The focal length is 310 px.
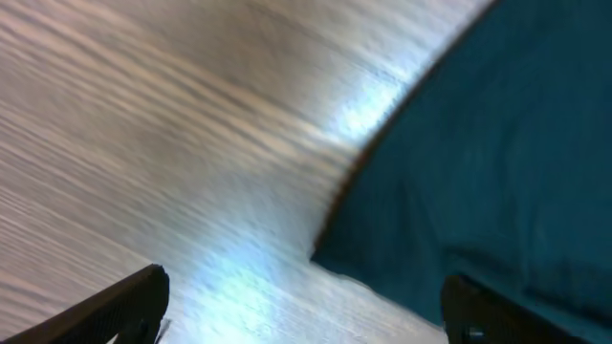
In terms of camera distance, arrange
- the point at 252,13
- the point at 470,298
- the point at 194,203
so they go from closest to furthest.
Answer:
1. the point at 470,298
2. the point at 252,13
3. the point at 194,203

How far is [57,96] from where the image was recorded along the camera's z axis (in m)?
0.160

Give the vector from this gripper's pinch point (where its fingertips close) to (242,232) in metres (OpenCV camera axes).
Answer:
(-0.035, 0.000, 0.079)

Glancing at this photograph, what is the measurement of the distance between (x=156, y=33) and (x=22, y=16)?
66 millimetres

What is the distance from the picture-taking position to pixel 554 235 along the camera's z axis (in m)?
0.171

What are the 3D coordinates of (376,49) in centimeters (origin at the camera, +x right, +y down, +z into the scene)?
(3.4, -6.1, 15.2)

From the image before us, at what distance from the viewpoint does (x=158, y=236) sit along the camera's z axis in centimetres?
17.6

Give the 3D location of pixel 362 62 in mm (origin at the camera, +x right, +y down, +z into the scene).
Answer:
(28, -55, 153)

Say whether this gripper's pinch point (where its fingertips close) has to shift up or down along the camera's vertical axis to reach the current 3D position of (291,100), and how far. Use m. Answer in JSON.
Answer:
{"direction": "up", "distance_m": 0.070}

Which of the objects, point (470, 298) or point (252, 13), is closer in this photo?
point (470, 298)

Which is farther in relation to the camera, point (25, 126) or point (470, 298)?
point (25, 126)

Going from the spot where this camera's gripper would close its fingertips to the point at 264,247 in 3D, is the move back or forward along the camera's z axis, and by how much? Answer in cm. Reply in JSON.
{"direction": "forward", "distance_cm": 8.1}

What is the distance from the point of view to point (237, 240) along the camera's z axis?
0.576 feet

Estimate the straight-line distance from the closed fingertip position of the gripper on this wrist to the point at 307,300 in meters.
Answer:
0.098

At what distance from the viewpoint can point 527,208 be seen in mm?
168

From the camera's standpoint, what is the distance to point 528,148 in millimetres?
161

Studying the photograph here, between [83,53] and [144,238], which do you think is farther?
[144,238]

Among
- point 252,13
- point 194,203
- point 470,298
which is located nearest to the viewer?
point 470,298

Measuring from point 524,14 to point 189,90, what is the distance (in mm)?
167

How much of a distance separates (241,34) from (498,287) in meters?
0.199

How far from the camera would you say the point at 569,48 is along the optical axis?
150 mm

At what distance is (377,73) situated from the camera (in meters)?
0.154

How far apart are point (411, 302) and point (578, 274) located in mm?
96

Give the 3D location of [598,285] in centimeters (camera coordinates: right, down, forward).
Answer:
(16.8, 6.5, 17.8)

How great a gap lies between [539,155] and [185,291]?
212mm

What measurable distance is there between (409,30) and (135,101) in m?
0.143

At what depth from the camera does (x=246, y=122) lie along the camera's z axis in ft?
0.528
